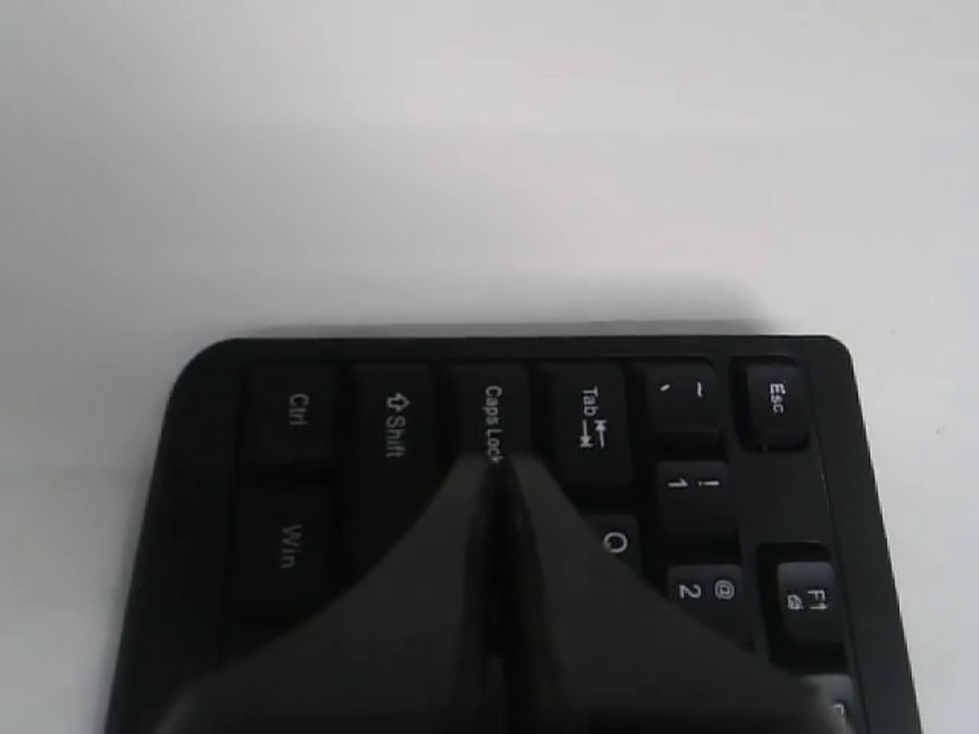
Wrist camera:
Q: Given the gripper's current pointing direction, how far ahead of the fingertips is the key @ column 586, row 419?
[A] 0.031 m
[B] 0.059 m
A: [A]
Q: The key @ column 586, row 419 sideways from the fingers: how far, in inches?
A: 0.7 in right.
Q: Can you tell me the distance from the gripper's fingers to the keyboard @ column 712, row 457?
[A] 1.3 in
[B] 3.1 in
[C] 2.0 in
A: [C]
